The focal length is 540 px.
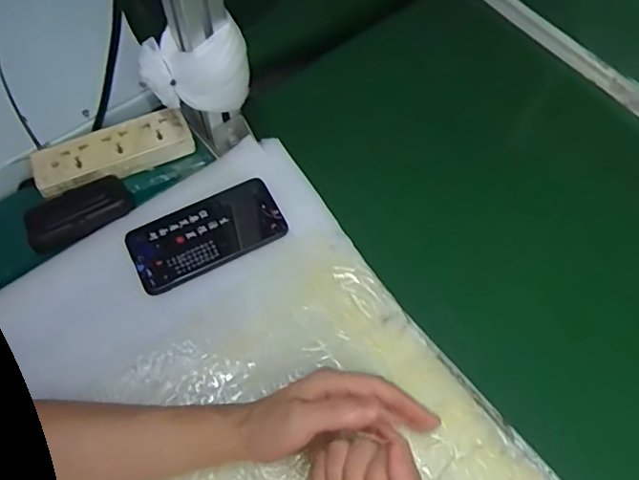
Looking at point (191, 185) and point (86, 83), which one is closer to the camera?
point (191, 185)

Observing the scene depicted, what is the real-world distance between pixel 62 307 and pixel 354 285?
0.286 metres

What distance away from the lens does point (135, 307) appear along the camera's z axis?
0.523 metres

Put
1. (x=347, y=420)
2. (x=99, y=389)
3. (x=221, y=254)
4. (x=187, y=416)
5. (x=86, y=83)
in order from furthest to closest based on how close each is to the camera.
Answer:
1. (x=86, y=83)
2. (x=221, y=254)
3. (x=99, y=389)
4. (x=187, y=416)
5. (x=347, y=420)

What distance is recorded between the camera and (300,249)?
0.557 metres

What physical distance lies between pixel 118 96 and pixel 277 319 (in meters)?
0.319

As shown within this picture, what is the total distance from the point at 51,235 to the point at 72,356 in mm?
133

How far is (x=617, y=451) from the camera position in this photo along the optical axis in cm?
67.4

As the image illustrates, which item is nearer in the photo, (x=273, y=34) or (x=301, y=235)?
(x=301, y=235)

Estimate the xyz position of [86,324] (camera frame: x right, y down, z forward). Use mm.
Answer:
(-223, 81, 513)

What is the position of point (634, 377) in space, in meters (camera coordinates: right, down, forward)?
(0.407, 0.177, 0.693)

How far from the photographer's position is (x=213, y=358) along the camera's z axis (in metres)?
0.513

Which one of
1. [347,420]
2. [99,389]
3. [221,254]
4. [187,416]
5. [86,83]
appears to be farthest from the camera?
[86,83]

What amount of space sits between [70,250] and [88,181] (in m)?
0.079

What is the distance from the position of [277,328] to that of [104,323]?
0.165 meters

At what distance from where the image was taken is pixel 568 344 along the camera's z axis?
74.6 centimetres

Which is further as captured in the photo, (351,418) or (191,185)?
(191,185)

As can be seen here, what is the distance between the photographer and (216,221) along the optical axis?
0.560 m

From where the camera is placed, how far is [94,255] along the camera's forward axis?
547mm

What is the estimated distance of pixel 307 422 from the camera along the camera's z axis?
0.389 m

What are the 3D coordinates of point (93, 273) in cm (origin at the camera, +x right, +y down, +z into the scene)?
(-22.7, 3.4, 53.7)

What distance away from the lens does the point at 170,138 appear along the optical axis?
603 millimetres

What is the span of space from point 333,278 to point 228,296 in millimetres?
107
